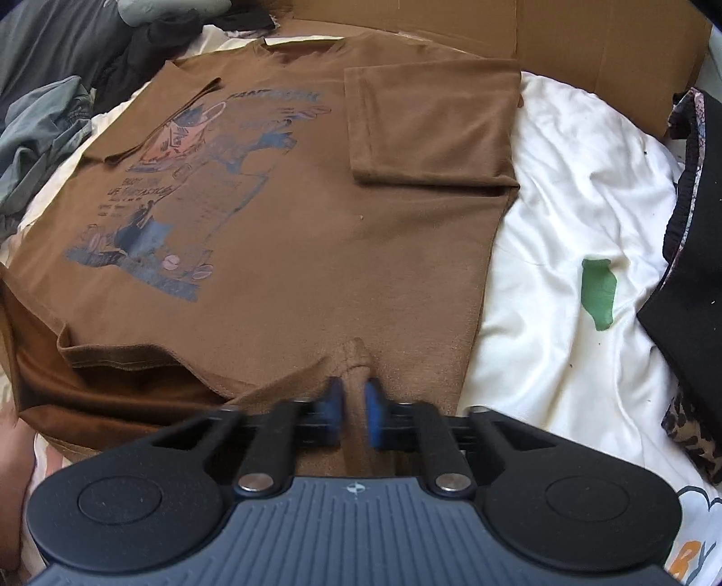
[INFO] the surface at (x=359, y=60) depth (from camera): 0.326 meters
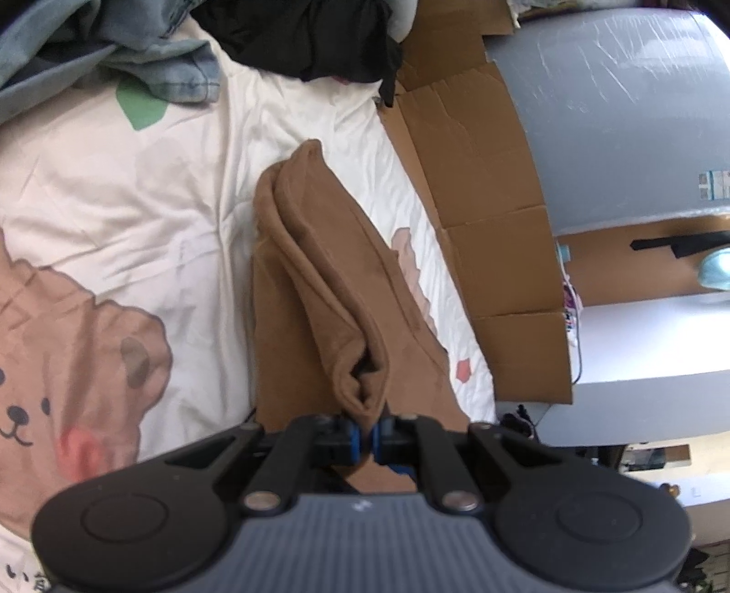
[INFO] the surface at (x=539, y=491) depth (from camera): 0.059 meters
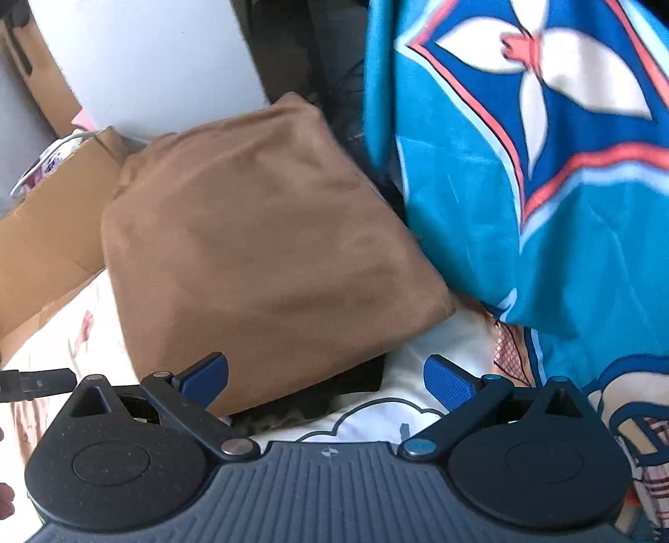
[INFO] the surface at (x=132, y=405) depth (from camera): 0.076 meters
